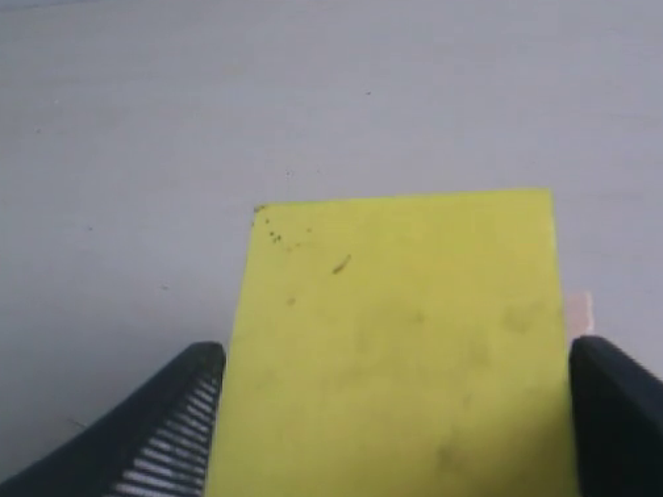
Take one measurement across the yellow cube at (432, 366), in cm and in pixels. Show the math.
Real size: about 5.8 cm
Edge pixels: (226, 374), (566, 362)
Size in the image = sqrt((566 - 226)^2 + (374 - 362)^2) = 340 px
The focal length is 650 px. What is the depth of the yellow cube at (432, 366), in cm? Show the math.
Depth = focal length * real size / size in the image = 650 * 5.8 / 340 = 11.1 cm
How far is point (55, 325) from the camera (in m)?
0.348
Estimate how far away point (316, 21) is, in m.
0.452
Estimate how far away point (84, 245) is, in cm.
37.9
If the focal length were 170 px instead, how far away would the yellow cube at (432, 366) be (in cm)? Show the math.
Depth = focal length * real size / size in the image = 170 * 5.8 / 340 = 2.9 cm
